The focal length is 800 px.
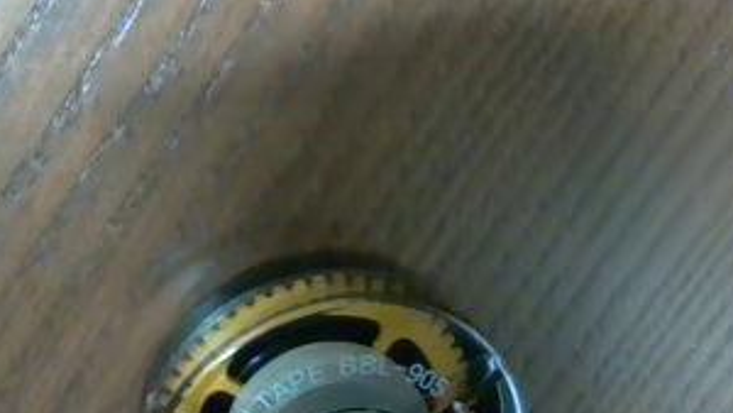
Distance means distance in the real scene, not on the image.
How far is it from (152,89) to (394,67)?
29mm

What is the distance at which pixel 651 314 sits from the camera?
120mm

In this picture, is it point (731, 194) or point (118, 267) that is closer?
point (118, 267)

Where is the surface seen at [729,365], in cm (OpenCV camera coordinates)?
(5.5, 2.4, 12.8)

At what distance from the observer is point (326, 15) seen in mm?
92

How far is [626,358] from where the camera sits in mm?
121

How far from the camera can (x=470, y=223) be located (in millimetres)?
106

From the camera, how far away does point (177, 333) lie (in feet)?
0.32

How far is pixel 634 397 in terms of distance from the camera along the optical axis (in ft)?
0.41

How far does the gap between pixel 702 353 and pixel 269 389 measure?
7.1 cm

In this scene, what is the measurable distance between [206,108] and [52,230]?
0.075ft

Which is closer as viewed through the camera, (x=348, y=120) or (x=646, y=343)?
(x=348, y=120)

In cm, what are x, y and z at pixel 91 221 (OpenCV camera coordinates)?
(-3.2, 0.2, 9.0)

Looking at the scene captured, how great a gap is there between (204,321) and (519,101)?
0.05 m

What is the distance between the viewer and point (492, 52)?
100 millimetres

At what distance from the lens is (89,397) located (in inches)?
3.77

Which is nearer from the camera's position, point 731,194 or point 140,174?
point 140,174

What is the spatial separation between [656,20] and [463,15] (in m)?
0.03

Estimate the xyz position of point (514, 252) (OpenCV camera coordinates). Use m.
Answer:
(0.019, 0.006, 0.110)

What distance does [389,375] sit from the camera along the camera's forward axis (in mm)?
94
